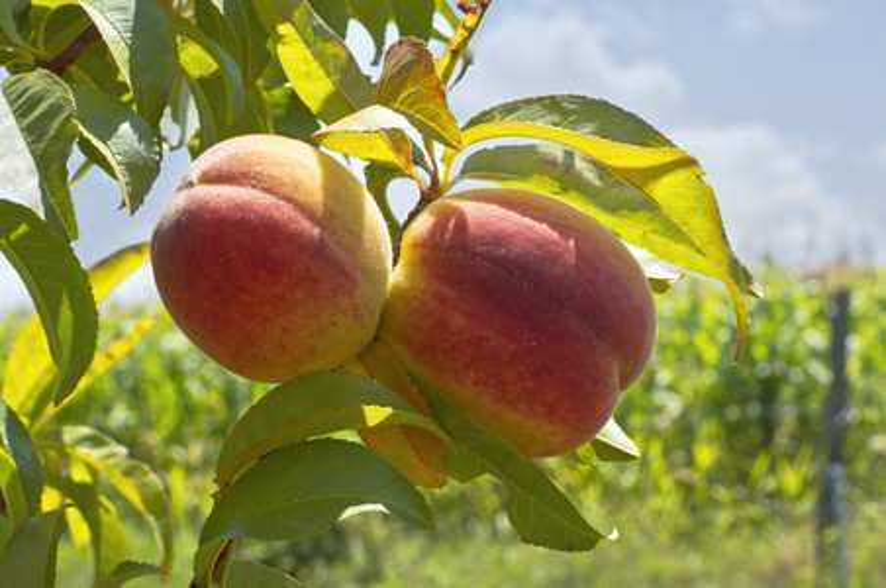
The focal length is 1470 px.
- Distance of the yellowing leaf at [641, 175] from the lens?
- 37.2 centimeters
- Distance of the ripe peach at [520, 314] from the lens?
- 36.0 centimeters
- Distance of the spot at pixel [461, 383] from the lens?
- 36.0 centimeters
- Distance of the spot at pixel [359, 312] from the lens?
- 36.0 centimeters
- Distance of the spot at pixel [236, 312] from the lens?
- 35.2 centimeters
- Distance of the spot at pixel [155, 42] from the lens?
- 37.7 centimeters
